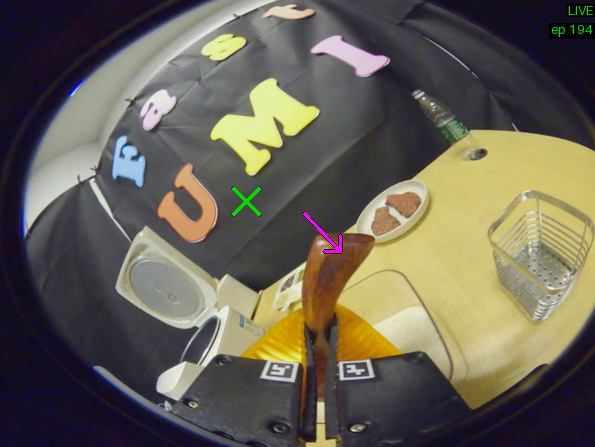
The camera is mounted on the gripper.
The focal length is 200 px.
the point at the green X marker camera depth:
0.732 metres
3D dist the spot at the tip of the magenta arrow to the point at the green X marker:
0.684 metres
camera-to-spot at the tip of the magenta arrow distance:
0.092 metres
